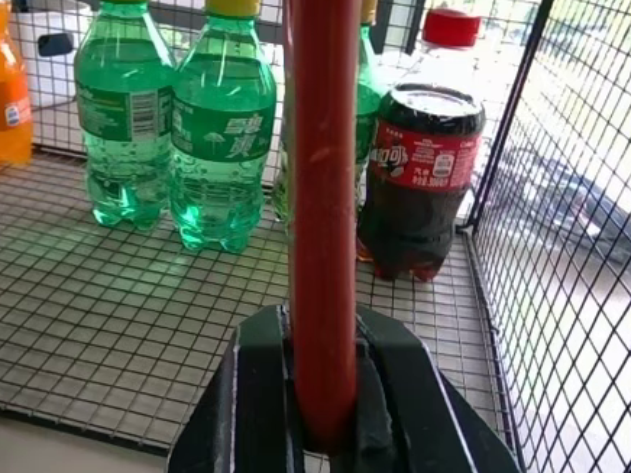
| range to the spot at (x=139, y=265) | 342 mm. |
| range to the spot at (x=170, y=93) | 336 mm. |
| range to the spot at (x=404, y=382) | 69 mm. |
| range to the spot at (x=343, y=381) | 67 mm. |
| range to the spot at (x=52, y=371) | 254 mm. |
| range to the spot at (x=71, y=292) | 307 mm. |
